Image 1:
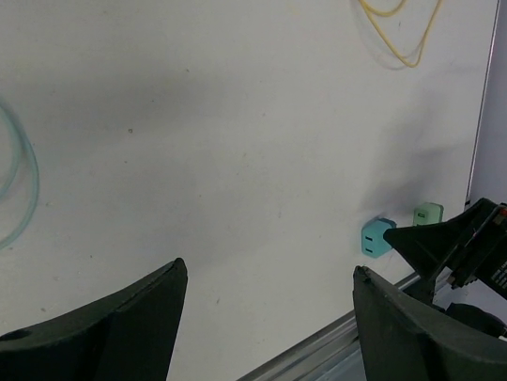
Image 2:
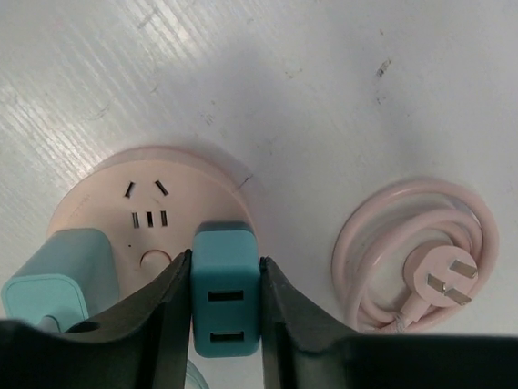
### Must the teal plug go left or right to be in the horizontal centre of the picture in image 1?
Left

